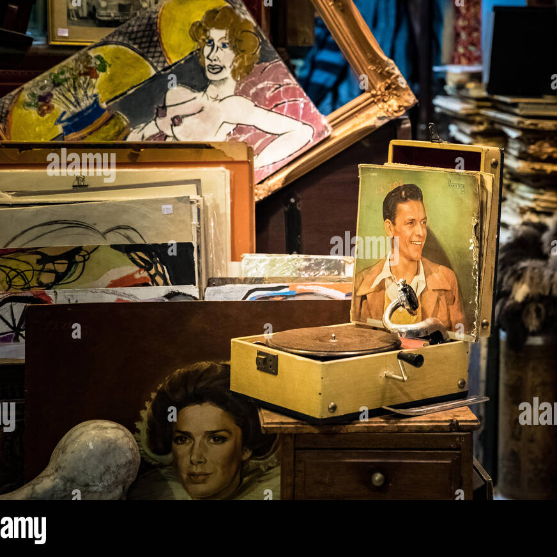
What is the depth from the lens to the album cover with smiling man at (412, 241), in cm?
197.9
